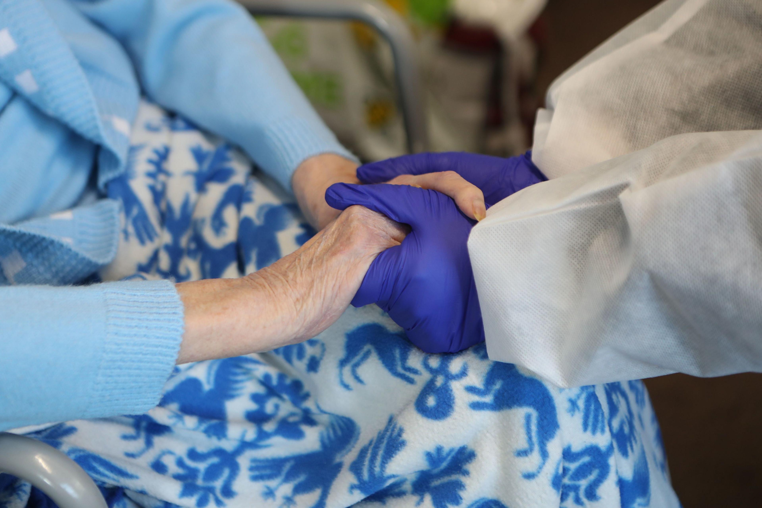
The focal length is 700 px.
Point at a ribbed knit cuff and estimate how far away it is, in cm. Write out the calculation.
Pixel: (137, 346)
Endpoints: (120, 413), (154, 280)
Span in pixels = sqrt((154 - 120)^2 + (413 - 280)^2) = 137 px
Actual span: about 9.0 cm
Distance from the camera = focal length * actual span / span in pixels = 700 * 9.0 / 137 = 46.0 cm
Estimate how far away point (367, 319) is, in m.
0.54
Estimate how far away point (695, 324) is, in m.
0.40
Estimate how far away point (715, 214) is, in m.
0.38
